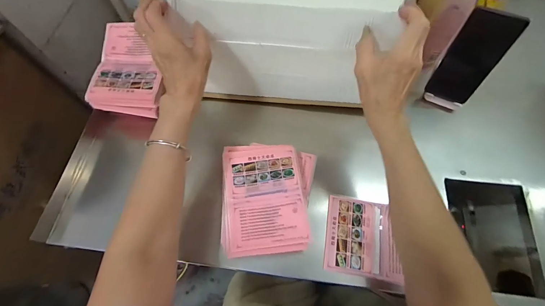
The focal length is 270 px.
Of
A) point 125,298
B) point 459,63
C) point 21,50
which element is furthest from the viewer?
point 21,50

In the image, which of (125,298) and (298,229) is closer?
(125,298)

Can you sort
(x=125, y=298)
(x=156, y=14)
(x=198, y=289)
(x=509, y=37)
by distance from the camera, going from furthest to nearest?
(x=198, y=289) > (x=509, y=37) > (x=156, y=14) > (x=125, y=298)

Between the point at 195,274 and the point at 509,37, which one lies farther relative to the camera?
the point at 195,274

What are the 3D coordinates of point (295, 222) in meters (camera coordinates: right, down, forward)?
(0.037, 0.112, 0.435)

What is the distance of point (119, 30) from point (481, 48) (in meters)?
0.65

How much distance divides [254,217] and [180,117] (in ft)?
0.64

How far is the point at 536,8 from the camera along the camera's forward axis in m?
0.61

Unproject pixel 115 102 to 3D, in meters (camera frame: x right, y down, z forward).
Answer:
(-0.278, -0.090, 0.477)

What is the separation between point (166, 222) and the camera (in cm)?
33.2

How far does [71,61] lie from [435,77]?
2.866 ft

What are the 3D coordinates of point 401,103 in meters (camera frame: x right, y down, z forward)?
(0.162, -0.063, 0.342)

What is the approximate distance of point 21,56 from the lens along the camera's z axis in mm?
590

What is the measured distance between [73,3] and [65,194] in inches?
20.49

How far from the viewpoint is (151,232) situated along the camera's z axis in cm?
32.0

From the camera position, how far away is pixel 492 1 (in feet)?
1.68

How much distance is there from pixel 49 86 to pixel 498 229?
3.563 ft

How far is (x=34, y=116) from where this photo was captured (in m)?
0.65

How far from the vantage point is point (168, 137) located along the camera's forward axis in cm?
36.6

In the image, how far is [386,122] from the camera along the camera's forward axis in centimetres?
33.5

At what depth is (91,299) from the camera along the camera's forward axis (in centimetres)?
28.5

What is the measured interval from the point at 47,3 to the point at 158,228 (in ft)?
2.16

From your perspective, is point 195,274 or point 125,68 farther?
point 195,274
